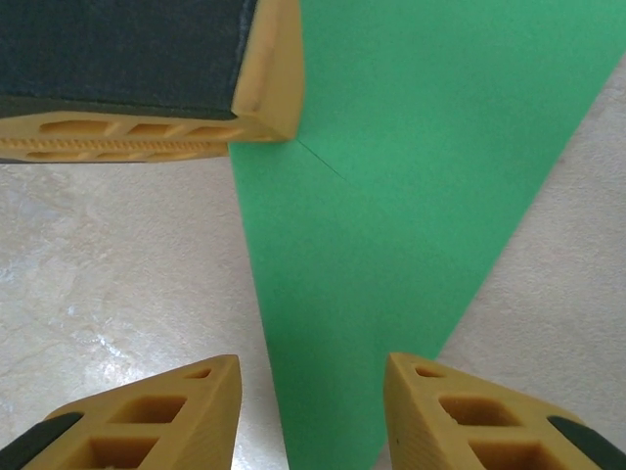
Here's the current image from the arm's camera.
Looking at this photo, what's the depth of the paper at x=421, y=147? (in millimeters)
131 mm
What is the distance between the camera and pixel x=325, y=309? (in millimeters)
126 mm
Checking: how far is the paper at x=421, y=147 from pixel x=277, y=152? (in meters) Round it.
0.05 m
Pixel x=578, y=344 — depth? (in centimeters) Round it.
12 cm
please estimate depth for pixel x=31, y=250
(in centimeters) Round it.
14 cm
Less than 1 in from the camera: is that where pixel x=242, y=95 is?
no
